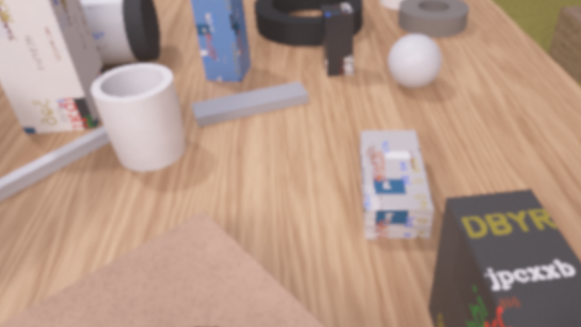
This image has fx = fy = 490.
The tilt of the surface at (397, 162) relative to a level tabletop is 0 degrees.
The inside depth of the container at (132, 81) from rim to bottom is 5 cm.
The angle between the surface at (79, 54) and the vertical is 1 degree.
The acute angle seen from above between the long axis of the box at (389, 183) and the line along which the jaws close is 89 degrees.
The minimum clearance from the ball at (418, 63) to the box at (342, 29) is 3 cm.
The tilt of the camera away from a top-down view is 52 degrees.
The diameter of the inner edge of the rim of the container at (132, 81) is 4 cm.
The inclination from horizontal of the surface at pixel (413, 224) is 90 degrees.
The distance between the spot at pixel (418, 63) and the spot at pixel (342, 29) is 7 cm.
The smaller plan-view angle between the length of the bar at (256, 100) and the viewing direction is 76 degrees.
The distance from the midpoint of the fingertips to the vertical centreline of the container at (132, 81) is 24 cm.
